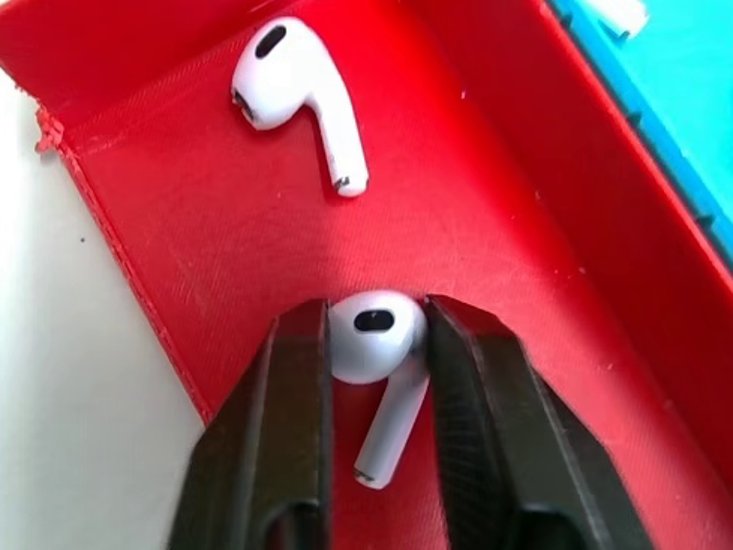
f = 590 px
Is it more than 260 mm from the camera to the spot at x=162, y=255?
nope
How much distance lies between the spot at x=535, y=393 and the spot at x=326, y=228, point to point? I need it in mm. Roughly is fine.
54 mm
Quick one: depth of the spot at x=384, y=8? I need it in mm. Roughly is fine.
119 mm
